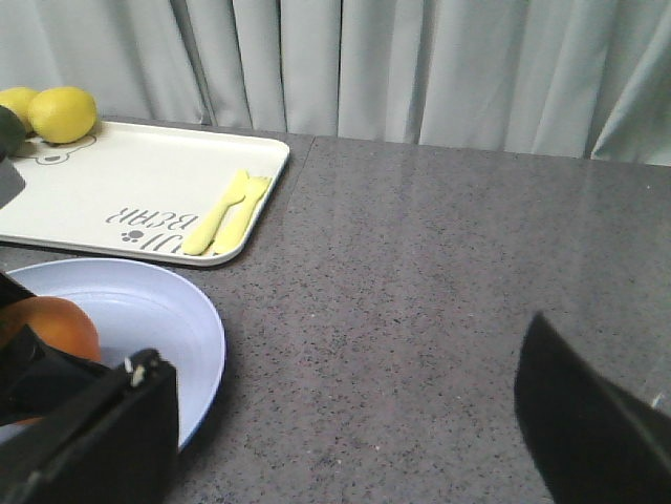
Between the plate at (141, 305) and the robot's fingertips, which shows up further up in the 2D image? the plate at (141, 305)
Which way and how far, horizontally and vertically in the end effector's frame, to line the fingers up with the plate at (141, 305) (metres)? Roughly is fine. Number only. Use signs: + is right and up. (-0.15, -0.12)
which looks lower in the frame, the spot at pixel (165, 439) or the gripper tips the spot at pixel (165, 439)
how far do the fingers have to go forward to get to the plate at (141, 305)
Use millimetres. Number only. 256
